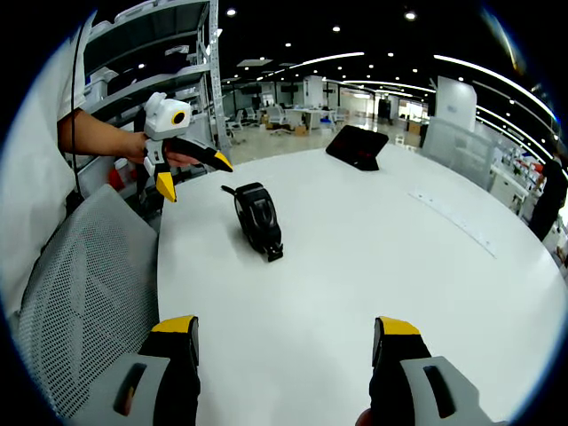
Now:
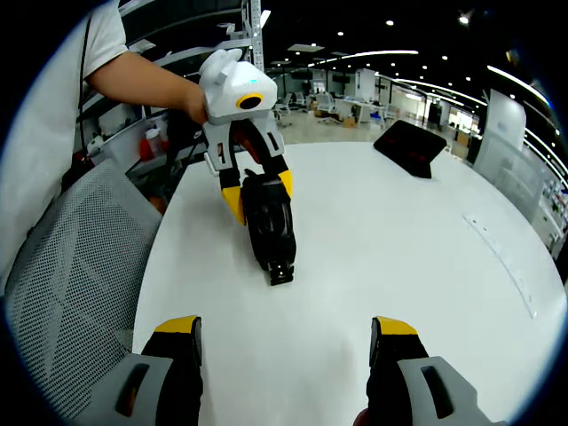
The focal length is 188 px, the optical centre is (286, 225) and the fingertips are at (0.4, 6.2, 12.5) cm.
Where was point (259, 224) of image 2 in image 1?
[255, 217]
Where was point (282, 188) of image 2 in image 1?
[266, 191]
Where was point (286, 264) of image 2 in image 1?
[276, 245]
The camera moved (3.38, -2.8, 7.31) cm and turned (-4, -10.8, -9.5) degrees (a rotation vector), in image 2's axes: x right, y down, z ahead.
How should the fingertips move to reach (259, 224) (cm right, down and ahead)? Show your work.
Same point in image 1: (255, 217)
Lens distortion: small
With the camera's turn undone = (255, 217) rotated by (4, 10.8, 9.5) degrees = (293, 202)
Parallax in x = 293 - 259 = 34 px
Pixels from centre = 293 - 286 = 7 px
Depth = (focal length · move right - pixels from centre · move ahead) / parallax = (188 · 3.38 - 7 · 7.31) / 34 = (635.44 - 51.17) / 34 = 584.27 / 34 = 17.2 cm
Right of the camera = (x - centre x) · depth / focal length = (259 - 286) · 17.2 / 188 = -2.5 cm
Down from the camera = (y - centre y) · depth / focal length = (224 - 225) · 17.2 / 188 = -0.1 cm
From the fingertips = (right, down, depth) - fingertips = (-2.5, -0.1, 17.2) - (0.4, 6.2, 12.5) = (-2.9, -6.3, 4.7) cm
Between the fingers? no
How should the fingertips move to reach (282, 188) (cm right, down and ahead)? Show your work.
Same point in image 1: (266, 191)
Lens distortion: small
With the camera's turn undone = (266, 191) rotated by (4, 10.8, 9.5) degrees = (308, 177)
Parallax in x = 308 - 282 = 26 px
Pixels from centre = 308 - 286 = 22 px
Depth = (focal length · move right - pixels from centre · move ahead) / parallax = (188 · 3.38 - 22 · 7.31) / 26 = (635.44 - 160.82) / 26 = 474.62 / 26 = 18.3 cm
Right of the camera = (x - centre x) · depth / focal length = (282 - 286) · 18.3 / 188 = -0.4 cm
Down from the camera = (y - centre y) · depth / focal length = (188 - 225) · 18.3 / 188 = -3.6 cm
From the fingertips = (right, down, depth) - fingertips = (-0.4, -3.6, 18.3) - (0.4, 6.2, 12.5) = (-0.8, -9.8, 5.8) cm
Between the fingers? no
